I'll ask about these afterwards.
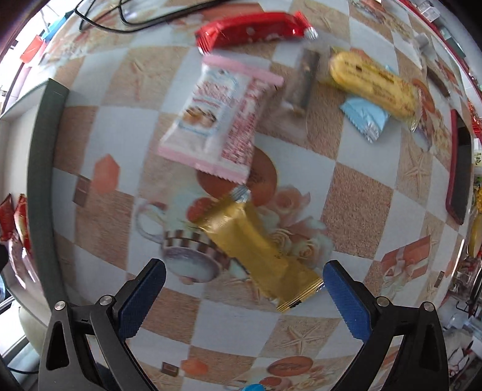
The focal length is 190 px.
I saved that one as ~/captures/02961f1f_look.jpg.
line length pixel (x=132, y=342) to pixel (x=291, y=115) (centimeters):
28.9
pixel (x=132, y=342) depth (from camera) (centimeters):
14.8
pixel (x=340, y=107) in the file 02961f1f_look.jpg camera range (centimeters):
12.9
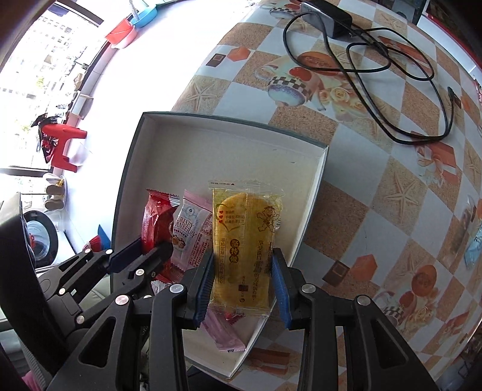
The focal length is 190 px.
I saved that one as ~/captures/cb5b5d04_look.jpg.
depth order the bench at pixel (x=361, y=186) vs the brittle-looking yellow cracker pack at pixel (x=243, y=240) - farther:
bench
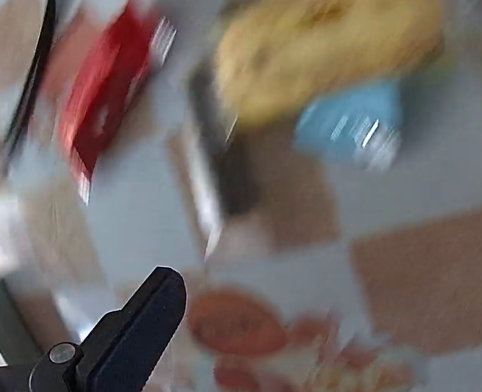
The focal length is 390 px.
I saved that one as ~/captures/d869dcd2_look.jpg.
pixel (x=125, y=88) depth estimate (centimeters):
20.7
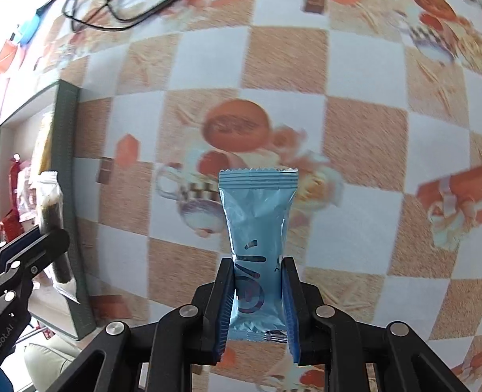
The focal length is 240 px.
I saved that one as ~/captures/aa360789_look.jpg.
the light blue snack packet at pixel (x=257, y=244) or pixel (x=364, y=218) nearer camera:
light blue snack packet at pixel (x=257, y=244)
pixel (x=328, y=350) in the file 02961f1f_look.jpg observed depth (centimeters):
14.7
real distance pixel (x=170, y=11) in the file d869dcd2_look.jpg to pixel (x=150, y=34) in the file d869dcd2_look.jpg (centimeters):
1.6
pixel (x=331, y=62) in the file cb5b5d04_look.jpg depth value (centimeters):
16.4
